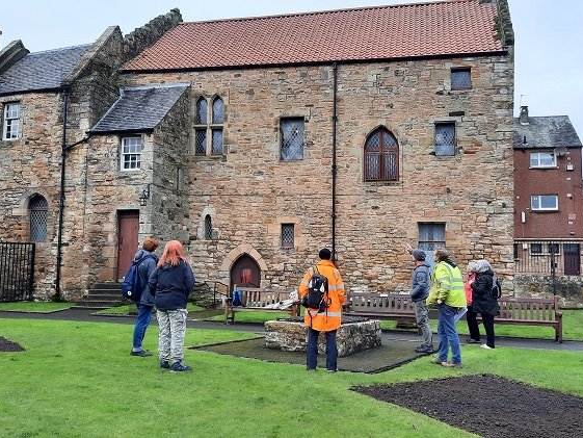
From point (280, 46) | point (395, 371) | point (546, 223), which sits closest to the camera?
point (395, 371)

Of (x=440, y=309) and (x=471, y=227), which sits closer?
(x=440, y=309)

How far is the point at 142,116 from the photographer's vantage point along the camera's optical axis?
65.1ft

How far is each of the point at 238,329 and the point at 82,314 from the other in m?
5.64

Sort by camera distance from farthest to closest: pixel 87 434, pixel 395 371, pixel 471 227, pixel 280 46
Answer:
pixel 280 46
pixel 471 227
pixel 395 371
pixel 87 434

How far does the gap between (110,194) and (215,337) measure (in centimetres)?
964

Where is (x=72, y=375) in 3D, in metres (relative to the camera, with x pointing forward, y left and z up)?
(7.38, 2.87, -2.04)

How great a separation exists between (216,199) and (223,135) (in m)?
2.39

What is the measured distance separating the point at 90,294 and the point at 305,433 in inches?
594

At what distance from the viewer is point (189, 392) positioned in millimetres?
6554

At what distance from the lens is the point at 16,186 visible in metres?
20.9

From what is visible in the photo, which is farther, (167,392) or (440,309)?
(440,309)

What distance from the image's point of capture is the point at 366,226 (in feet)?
63.1

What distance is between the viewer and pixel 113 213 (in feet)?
62.7

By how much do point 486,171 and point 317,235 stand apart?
6105mm

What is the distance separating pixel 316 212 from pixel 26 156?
35.9 ft

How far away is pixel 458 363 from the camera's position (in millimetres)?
8687

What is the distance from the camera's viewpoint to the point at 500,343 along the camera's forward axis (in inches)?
453

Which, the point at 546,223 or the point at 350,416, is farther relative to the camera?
the point at 546,223

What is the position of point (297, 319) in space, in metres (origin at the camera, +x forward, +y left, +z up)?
(10.84, -0.12, -1.96)

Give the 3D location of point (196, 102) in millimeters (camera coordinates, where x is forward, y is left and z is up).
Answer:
(21396, 3608, 4445)

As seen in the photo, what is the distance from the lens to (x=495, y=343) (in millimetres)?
11389

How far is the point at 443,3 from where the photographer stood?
2335 cm
